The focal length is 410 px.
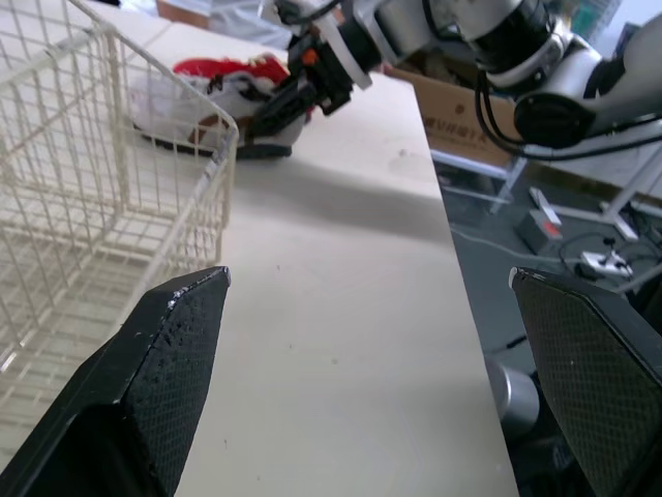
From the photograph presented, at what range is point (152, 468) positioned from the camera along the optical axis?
0.061 meters

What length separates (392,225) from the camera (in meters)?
0.346

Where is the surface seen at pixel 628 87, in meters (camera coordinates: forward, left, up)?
(0.305, -0.219, 0.117)

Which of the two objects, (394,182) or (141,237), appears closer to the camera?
(141,237)

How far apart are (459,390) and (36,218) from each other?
26.5 cm

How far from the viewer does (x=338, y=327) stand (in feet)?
0.816

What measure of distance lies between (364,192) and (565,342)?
0.982 feet

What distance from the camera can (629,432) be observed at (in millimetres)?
62

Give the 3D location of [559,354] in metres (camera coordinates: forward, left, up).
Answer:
(0.081, -0.045, -0.022)

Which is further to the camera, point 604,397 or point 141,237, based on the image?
point 141,237

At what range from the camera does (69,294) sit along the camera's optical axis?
0.214 meters

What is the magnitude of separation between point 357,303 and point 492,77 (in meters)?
0.226

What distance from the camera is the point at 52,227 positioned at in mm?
233

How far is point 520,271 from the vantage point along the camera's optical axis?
9.8cm

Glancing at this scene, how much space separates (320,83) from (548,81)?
0.185m

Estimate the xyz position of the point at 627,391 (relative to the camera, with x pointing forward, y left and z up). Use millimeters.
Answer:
(63, -45, -23)

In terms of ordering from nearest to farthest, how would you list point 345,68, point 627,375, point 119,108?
point 627,375 → point 119,108 → point 345,68

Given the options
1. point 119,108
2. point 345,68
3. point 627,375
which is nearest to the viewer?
point 627,375

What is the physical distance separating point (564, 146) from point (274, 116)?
0.244m

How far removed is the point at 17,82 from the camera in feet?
0.544

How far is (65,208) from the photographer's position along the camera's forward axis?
23.6cm

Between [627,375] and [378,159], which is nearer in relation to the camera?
[627,375]

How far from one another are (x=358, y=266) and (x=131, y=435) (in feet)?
0.799
